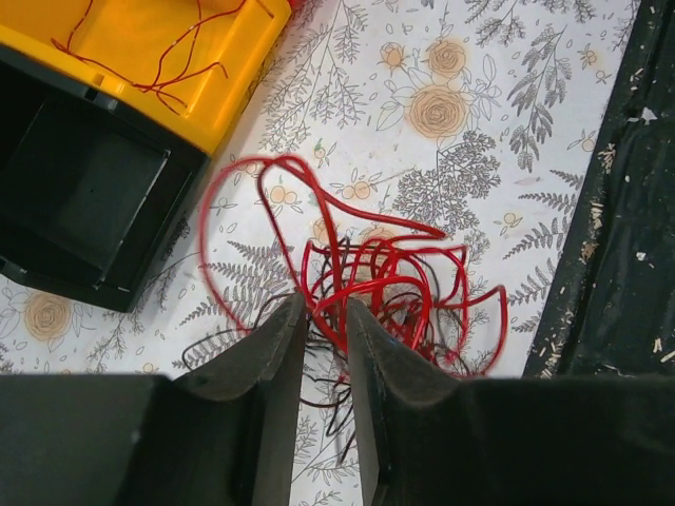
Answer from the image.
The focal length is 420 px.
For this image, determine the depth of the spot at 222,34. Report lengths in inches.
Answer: 12.5 in.
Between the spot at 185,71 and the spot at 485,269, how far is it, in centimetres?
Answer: 26.8 cm.
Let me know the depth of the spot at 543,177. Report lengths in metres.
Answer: 0.278 m.
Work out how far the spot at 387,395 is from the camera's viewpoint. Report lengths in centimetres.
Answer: 6.4 cm.
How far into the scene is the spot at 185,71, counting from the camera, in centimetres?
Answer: 31.8 cm.
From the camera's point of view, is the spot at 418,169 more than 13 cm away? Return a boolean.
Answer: True
